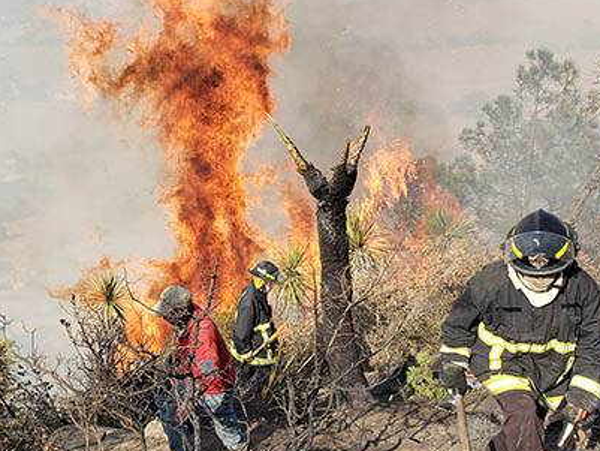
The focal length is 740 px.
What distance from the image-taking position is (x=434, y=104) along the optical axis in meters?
61.7

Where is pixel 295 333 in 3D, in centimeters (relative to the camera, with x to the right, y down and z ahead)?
(-7, 174, 1182)

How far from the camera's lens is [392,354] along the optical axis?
11.0 m

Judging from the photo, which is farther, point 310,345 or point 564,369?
point 310,345

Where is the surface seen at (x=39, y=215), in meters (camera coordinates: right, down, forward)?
(-22.48, -0.85, 63.76)

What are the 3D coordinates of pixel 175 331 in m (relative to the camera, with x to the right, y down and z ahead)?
(-0.98, 0.84, 5.79)

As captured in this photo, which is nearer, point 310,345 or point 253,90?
point 310,345

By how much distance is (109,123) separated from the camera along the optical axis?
6097 centimetres

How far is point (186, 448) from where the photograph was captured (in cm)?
502

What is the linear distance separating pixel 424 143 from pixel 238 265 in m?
19.8

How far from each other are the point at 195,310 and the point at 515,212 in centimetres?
2609

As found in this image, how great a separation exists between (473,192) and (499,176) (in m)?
1.58

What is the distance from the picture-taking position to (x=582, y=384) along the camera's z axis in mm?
4632

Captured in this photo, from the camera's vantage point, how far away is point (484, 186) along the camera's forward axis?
30523 mm

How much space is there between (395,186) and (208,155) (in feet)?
34.9

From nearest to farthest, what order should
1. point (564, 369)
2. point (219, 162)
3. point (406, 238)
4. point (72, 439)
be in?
point (564, 369), point (72, 439), point (219, 162), point (406, 238)

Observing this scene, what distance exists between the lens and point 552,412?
4.89 meters

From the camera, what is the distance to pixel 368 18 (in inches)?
2756

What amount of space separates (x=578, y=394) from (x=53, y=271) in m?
50.5

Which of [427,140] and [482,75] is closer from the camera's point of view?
[427,140]

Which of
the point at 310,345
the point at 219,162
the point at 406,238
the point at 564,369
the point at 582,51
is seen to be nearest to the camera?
the point at 564,369

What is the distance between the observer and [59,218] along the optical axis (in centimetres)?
6197

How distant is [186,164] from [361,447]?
10.4 metres
